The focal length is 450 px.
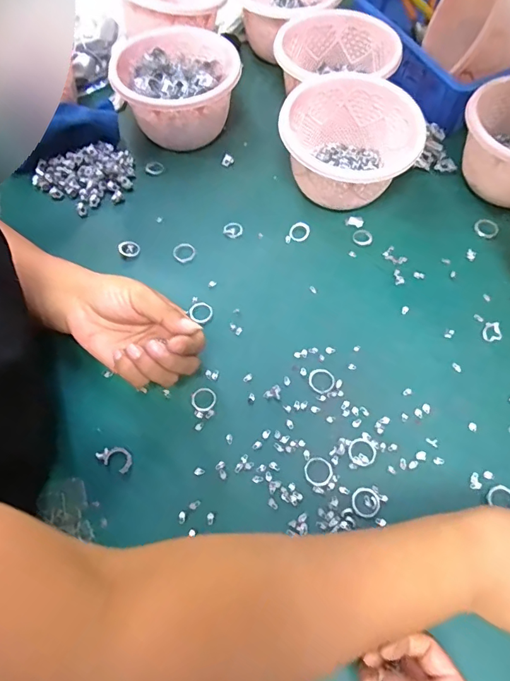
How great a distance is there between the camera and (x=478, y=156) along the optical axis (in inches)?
19.45

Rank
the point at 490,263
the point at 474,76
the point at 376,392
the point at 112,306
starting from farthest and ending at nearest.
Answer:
the point at 474,76 > the point at 490,263 > the point at 376,392 > the point at 112,306

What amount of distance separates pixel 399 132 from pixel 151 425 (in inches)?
16.26

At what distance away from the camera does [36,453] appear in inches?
13.79

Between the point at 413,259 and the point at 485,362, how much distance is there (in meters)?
0.13

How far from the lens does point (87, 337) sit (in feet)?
1.27

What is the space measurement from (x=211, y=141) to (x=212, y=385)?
0.34m

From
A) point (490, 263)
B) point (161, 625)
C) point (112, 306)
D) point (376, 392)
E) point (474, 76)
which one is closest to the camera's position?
point (161, 625)

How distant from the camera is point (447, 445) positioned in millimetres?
400

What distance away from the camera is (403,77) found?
59.8 cm

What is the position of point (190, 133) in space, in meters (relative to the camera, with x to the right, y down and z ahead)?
(-0.077, -0.248, 0.541)

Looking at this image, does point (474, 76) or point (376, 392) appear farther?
point (474, 76)

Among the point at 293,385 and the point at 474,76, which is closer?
the point at 293,385

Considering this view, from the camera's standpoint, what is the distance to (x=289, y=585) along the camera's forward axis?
0.23m

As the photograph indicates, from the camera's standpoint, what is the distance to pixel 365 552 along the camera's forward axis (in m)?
0.25

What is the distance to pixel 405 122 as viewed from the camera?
49.5 cm

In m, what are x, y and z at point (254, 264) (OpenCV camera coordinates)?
(0.000, -0.085, 0.502)

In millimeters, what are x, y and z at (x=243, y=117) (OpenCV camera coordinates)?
(-16, -309, 625)

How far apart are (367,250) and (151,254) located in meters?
0.24

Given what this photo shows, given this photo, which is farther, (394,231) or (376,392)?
(394,231)

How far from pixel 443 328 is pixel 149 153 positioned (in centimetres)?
41.6

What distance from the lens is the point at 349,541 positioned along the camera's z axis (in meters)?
0.26

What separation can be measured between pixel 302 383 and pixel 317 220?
20.6 cm
